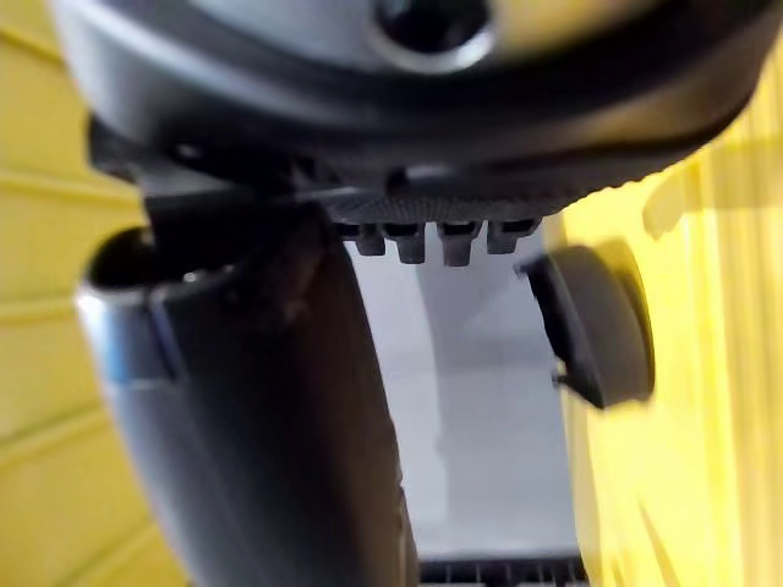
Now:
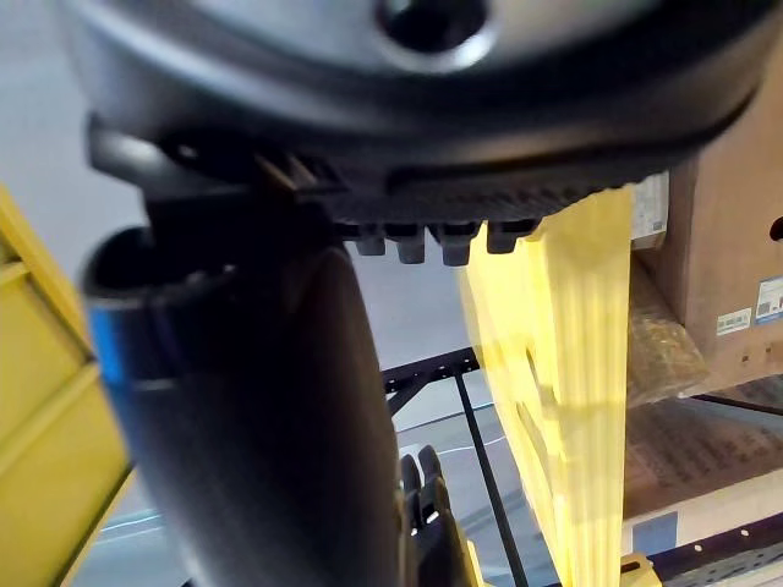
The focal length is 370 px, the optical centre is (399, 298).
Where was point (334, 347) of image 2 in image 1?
on the gripper
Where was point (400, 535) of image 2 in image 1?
on the gripper
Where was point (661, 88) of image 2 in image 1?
on the gripper
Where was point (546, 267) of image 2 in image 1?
[726, 512]
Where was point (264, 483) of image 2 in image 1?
on the gripper
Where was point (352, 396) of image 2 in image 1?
on the gripper
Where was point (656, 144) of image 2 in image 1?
on the gripper
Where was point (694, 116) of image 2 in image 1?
on the gripper
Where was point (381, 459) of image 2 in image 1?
on the gripper
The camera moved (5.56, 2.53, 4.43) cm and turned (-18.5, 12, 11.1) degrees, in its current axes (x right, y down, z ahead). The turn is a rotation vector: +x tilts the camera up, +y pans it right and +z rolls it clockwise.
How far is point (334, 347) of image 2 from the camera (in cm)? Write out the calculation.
Same point in image 1: it moves with the camera, so can't triangulate
Depth ≈ 6.0 cm
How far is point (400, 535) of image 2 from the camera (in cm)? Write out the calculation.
Same point in image 1: it moves with the camera, so can't triangulate
Depth ≈ 8.4 cm
